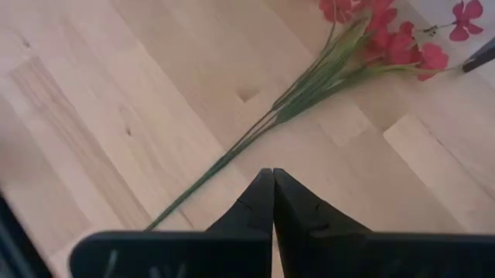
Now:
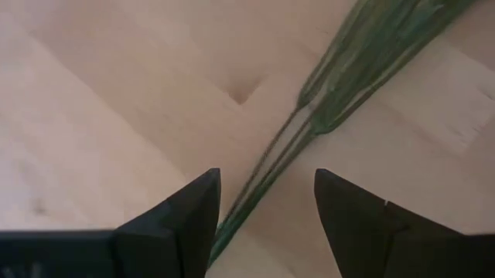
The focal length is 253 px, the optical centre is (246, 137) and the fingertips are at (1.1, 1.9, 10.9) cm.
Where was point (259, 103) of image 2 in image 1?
[253, 103]
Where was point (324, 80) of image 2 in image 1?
[286, 99]
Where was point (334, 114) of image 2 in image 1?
[287, 114]
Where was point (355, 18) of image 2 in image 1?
[309, 72]
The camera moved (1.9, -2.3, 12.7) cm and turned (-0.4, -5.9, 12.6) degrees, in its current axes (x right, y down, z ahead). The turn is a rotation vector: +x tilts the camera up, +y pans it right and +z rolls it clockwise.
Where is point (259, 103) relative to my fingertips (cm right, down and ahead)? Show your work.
In image 1: (253, 103)
Lens distortion: small
Without the rotation = (253, 103) rotated by (0.4, 5.9, -12.6) degrees = (271, 97)
Shift in x = 271 - 259 = 12 px
Pixels from centre = 271 - 246 = 25 px
Depth = (focal length × move right - pixels from centre × move ahead) / shift = (253 × 1.9 - 25 × 12.7) / 12 = (480.7 - 317.5) / 12 = 163.2 / 12 = 13.6 cm
Right of the camera = (x - centre x) × depth / focal length = (259 - 246) × 13.6 / 253 = 0.7 cm
Down from the camera = (y - centre y) × depth / focal length = (103 - 137) × 13.6 / 253 = -1.8 cm
Offset = (right, down, depth) - fingertips = (0.7, -1.8, 13.6) - (1.1, 1.9, 10.9) = (-0.4, -3.7, 2.7) cm
Is that point where the fingertips would close? no
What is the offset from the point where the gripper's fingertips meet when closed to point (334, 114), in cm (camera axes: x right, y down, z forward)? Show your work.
In image 1: (287, 114)
Lens distortion: small
Without the rotation = (287, 114) rotated by (0.4, 5.9, -12.6) degrees = (308, 100)
Shift in x = 308 - 334 = -26 px
Pixels from centre = 308 - 246 = 62 px
Depth = (focal length × move right - pixels from centre × move ahead) / shift = (253 × 1.9 - 62 × 12.7) / (-26) = (480.7 - 787.4) / (-26) = -306.7 / (-26) = 11.8 cm
Right of the camera = (x - centre x) × depth / focal length = (334 - 246) × 11.8 / 253 = 4.1 cm
Down from the camera = (y - centre y) × depth / focal length = (114 - 137) × 11.8 / 253 = -1.1 cm
Offset = (right, down, depth) - fingertips = (4.1, -1.1, 11.8) - (1.1, 1.9, 10.9) = (3.0, -3.0, 0.9) cm
Is that point where the fingertips would close? no
